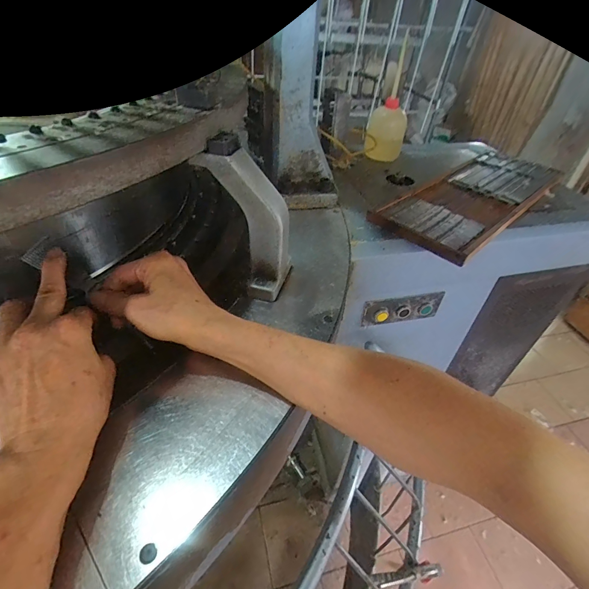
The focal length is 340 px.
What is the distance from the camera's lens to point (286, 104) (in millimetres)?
523

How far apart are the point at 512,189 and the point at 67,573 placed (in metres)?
0.81

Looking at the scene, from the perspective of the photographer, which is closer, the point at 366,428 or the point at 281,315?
the point at 366,428

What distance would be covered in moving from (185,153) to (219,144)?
40mm

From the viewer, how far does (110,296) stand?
323mm

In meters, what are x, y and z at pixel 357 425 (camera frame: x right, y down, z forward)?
(0.051, 0.106, 0.275)

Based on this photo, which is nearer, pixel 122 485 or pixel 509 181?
pixel 122 485

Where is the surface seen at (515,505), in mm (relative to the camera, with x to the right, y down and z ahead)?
(151, 145, 233)

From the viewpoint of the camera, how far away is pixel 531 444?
9.31 inches

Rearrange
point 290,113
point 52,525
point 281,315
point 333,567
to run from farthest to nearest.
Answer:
point 333,567
point 290,113
point 281,315
point 52,525

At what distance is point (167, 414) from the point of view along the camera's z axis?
0.30 metres

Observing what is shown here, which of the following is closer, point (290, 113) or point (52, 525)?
point (52, 525)

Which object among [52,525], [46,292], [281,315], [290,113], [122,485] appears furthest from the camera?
[290,113]

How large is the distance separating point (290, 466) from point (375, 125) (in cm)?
108.8

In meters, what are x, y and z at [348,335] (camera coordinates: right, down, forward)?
(0.104, 0.079, 0.663)

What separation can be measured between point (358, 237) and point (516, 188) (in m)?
0.38

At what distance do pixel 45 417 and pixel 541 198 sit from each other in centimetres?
84.8

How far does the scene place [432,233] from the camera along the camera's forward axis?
0.53 m

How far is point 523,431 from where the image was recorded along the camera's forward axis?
242 millimetres

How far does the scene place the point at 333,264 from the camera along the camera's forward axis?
0.47 meters

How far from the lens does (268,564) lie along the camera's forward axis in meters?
1.19

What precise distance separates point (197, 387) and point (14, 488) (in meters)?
0.14

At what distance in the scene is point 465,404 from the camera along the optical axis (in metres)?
0.26
